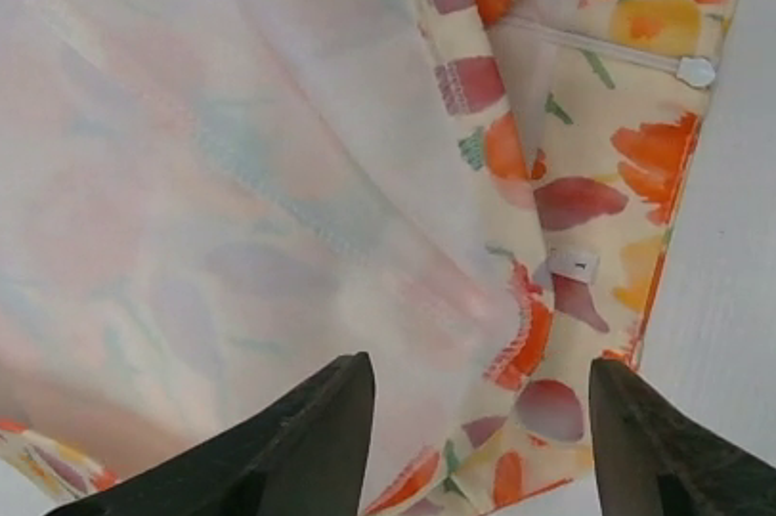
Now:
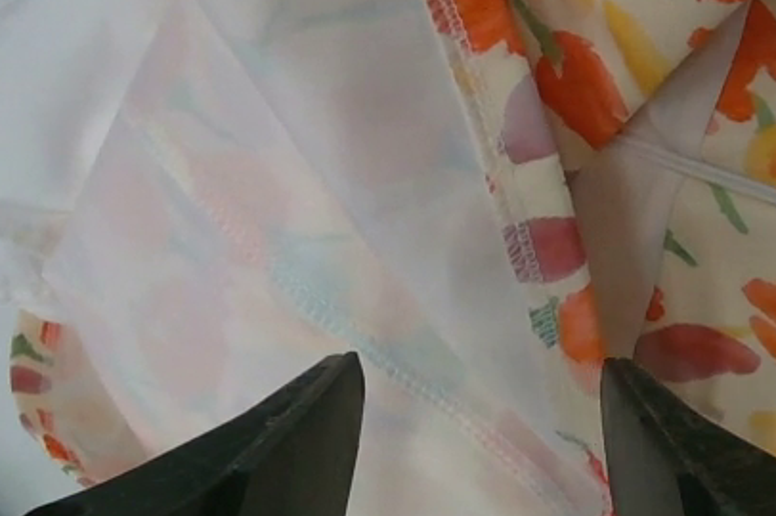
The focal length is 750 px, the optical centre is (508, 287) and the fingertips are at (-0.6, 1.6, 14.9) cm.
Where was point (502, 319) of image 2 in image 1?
[432, 153]
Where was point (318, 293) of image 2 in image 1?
[245, 156]
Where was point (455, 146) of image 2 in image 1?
out of view
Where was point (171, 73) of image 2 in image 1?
out of view
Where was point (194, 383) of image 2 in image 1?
[98, 271]
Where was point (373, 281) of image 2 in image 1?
[300, 141]
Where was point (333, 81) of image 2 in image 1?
out of view
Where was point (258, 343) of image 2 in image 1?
[181, 213]
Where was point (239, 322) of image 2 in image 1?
[159, 194]
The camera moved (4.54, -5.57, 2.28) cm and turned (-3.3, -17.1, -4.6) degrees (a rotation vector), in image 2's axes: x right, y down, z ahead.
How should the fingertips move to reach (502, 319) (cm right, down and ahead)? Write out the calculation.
Same point in image 1: (432, 153)
Lens distortion: small
With the camera's turn undone = (432, 153) rotated by (3.3, 17.1, 4.6) degrees = (672, 108)
Disparity in y = 108 - 319 = -211 px
Pixels from centre = 108 - 287 = -179 px
Depth = (focal length * move down - pixels from centre * move ahead) / disparity = (750 * (-5.57) - (-179) * 2.28) / (-211) = (-4177.5 - (-408.12)) / (-211) = -3769.38 / (-211) = 17.9 cm
Right of the camera = (x - centre x) * depth / focal length = (502 - 508) * 17.9 / 750 = -0.1 cm
Down from the camera = (y - centre y) * depth / focal length = (319 - 287) * 17.9 / 750 = 0.8 cm
Offset = (right, down, depth) - fingertips = (-0.1, 0.8, 17.9) - (-0.6, 1.6, 14.9) = (0.5, -0.8, 3.0) cm
Is that point where the fingertips would close? no
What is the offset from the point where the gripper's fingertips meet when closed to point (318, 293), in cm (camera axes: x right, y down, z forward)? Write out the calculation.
Same point in image 1: (245, 156)
Lens distortion: small
With the camera's turn undone = (245, 156) rotated by (3.3, 17.1, 4.6) degrees = (489, 108)
Disparity in y = 108 - 293 = -185 px
Pixels from centre = 108 - 287 = -179 px
Depth = (focal length * move down - pixels from centre * move ahead) / disparity = (750 * (-5.57) - (-179) * 2.28) / (-185) = (-4177.5 - (-408.12)) / (-185) = -3769.38 / (-185) = 20.4 cm
Right of the camera = (x - centre x) * depth / focal length = (318 - 508) * 20.4 / 750 = -5.2 cm
Down from the camera = (y - centre y) * depth / focal length = (293 - 287) * 20.4 / 750 = 0.2 cm
Offset = (right, down, depth) - fingertips = (-5.2, 0.2, 20.4) - (-0.6, 1.6, 14.9) = (-4.6, -1.4, 5.5) cm
Is that point where the fingertips would close? no
